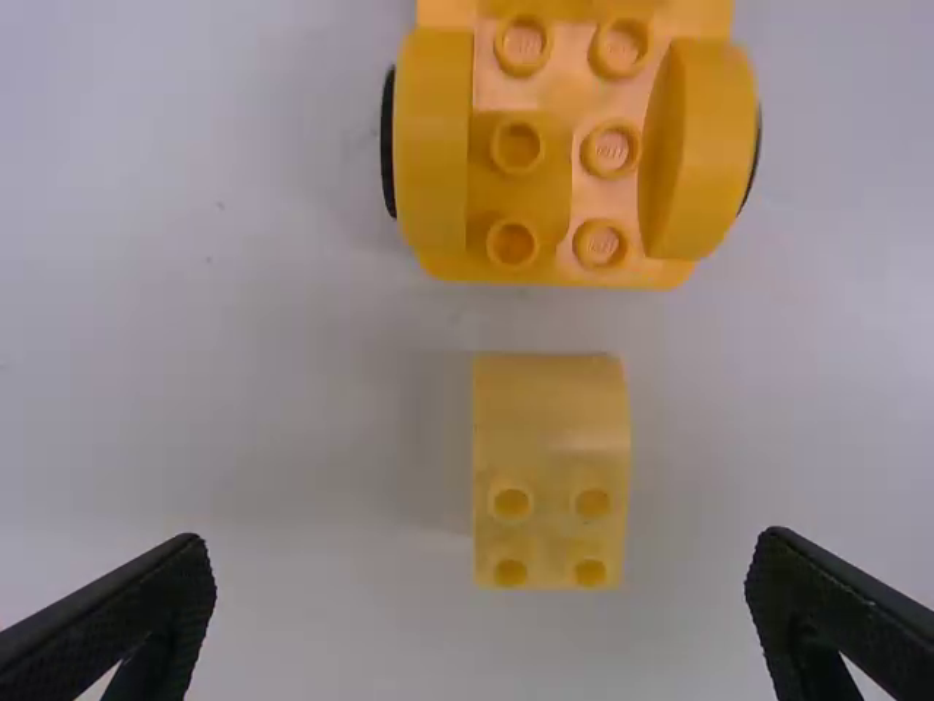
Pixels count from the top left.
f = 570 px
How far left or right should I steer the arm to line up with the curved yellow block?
0.014 m to the right

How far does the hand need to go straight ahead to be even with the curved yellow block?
around 0.021 m

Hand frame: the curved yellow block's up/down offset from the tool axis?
0.004 m up

